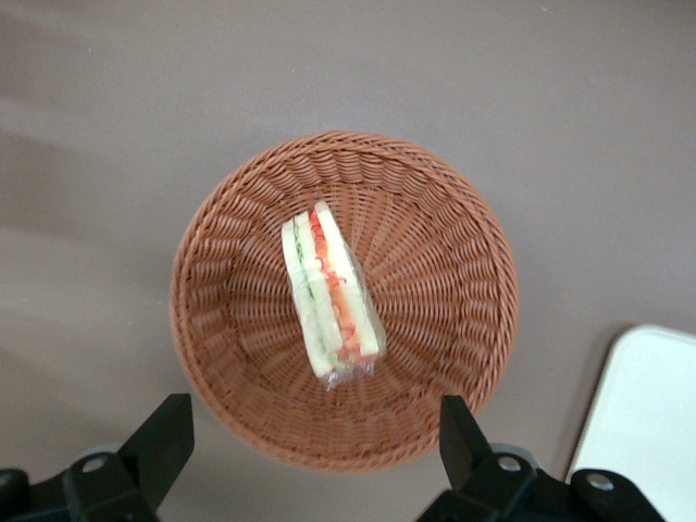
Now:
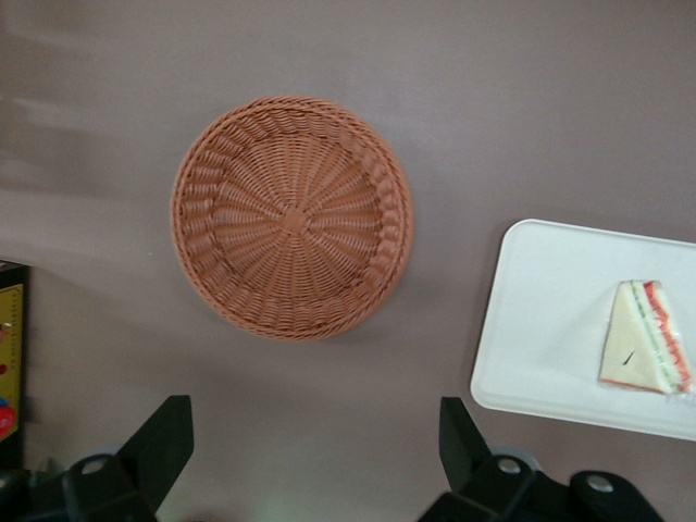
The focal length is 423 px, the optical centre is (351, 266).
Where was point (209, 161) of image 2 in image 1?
[237, 209]
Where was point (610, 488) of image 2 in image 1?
on the gripper
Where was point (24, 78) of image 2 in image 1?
out of view
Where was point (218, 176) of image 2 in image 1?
[244, 230]
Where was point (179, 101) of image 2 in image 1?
[202, 121]
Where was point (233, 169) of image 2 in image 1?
[267, 221]
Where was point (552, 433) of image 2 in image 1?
out of view
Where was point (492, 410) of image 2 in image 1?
out of view
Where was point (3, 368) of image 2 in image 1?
out of view
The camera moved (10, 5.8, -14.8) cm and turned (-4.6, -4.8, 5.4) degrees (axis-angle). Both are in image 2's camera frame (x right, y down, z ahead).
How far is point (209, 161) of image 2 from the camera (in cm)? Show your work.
Match in image 1: (237, 209)
Lens distortion: small
Corrected for the turn = (237, 209) rotated by (4.6, 4.8, -5.4) degrees = (267, 185)
Shift in x = 267 − 209 = 58 px
Pixels from centre = 267 − 351 = -84 px
Depth = (focal length × move right − pixels from centre × move ahead) / shift = (423 × 10 − (-84) × (-14.8)) / 58 = (4230 − 1243.2) / 58 = 2986.8 / 58 = 51.5 cm
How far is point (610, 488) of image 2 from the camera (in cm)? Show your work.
Match in image 1: it moves with the camera, so can't triangulate
Depth by eye ≈ 9.2 cm
